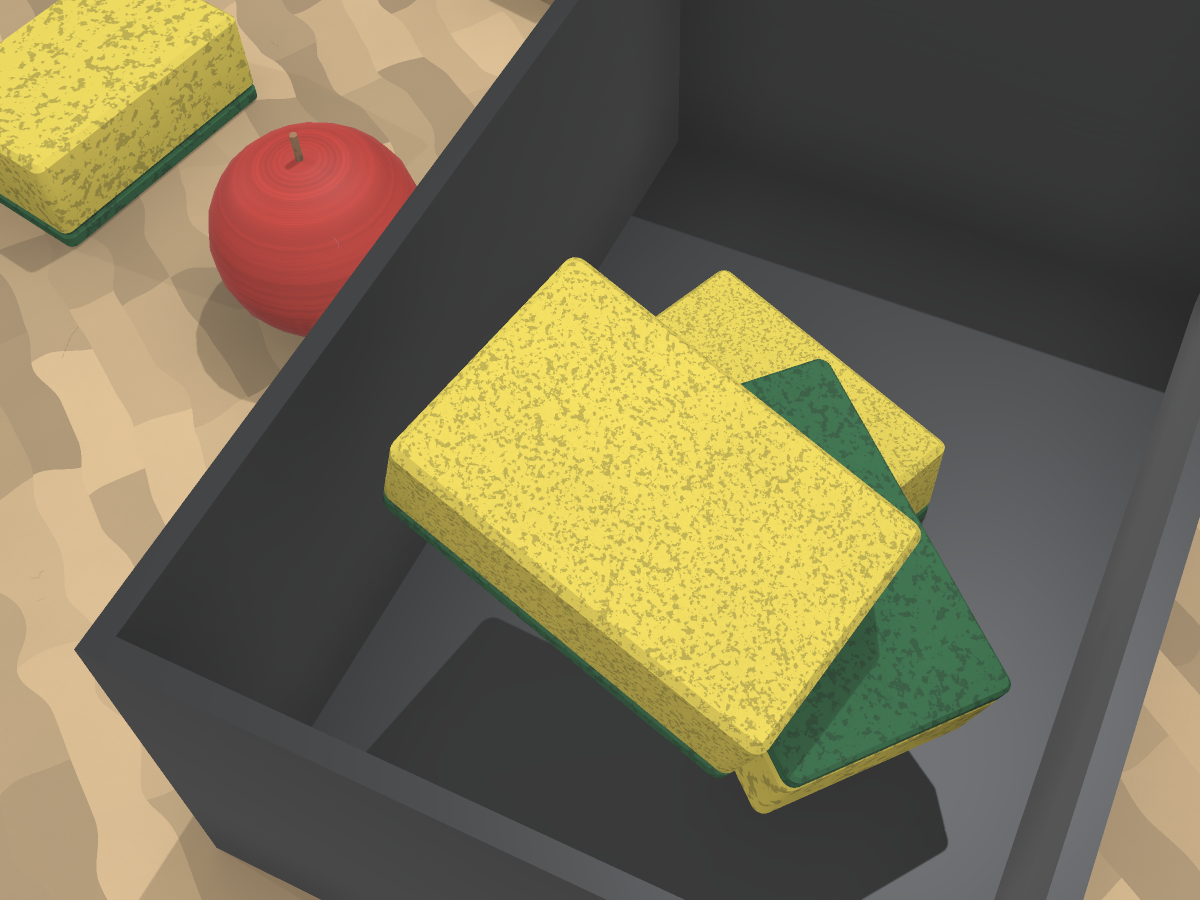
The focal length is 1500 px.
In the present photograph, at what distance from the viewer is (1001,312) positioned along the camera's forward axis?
0.498 m

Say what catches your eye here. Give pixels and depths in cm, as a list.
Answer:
- sponge (648, 517): 32.8 cm

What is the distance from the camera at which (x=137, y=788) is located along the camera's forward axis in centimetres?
41.7

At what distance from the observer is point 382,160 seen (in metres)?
0.472

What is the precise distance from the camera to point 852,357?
0.490 metres

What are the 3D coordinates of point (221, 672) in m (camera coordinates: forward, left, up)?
(0.359, 0.091, -0.053)

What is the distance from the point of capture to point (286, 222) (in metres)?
0.455

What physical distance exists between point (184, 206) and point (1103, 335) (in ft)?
1.061

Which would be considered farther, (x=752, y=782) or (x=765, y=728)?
(x=752, y=782)

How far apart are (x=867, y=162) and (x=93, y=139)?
265 millimetres

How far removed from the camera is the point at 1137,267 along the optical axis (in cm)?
49.6

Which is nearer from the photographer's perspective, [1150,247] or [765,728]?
[765,728]

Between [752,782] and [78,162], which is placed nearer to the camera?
[752,782]

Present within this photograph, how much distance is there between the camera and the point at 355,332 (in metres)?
0.361

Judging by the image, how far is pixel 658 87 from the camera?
506 mm

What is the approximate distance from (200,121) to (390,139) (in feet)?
0.228

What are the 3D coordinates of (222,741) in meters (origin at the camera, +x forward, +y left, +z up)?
(0.312, 0.079, -0.061)

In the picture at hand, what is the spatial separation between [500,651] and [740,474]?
127mm
